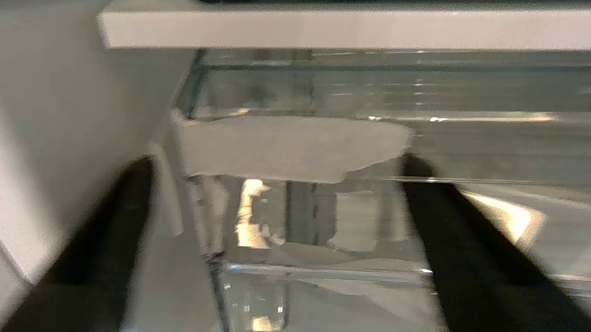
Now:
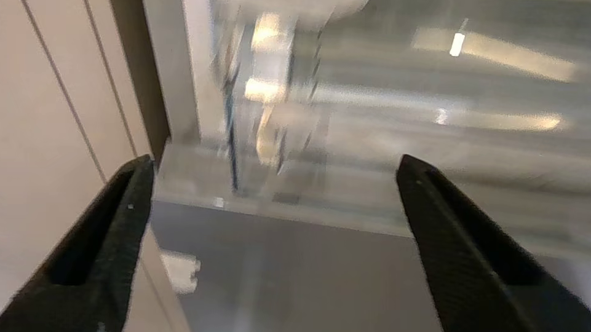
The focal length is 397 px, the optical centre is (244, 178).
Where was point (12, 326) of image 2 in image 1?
on the gripper
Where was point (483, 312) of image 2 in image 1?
on the gripper
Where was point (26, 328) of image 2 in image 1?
on the gripper
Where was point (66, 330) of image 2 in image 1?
on the gripper
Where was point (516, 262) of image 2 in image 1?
on the gripper
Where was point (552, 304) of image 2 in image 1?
on the gripper
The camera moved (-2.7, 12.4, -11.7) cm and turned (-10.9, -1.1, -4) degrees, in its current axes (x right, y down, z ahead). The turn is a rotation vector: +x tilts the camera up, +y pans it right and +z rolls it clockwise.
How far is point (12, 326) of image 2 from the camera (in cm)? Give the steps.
Same point in image 1: it moves with the camera, so can't triangulate
Depth by eye ≈ 6.5 cm
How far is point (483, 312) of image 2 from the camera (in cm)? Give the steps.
Same point in image 1: it moves with the camera, so can't triangulate
Depth by eye ≈ 7.8 cm
